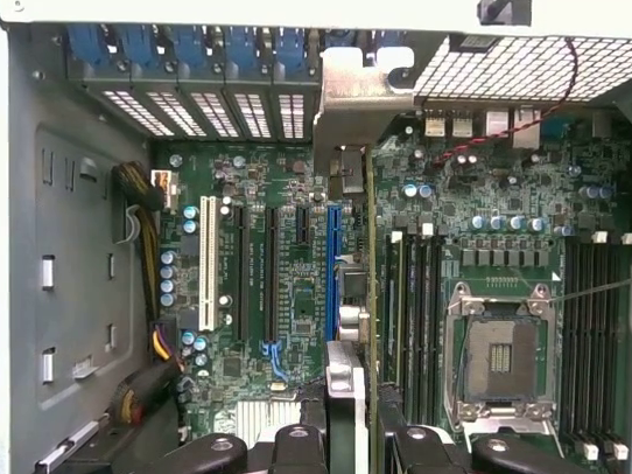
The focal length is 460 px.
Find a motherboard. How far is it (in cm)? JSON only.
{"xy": [492, 230], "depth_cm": 30.9}
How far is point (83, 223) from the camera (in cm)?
21.5
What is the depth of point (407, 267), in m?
0.306
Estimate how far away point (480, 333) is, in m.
0.311
